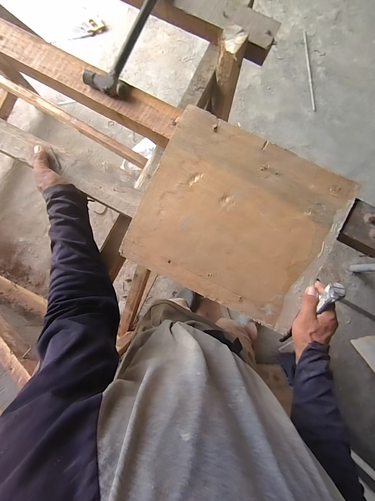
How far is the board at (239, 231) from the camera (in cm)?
44.7
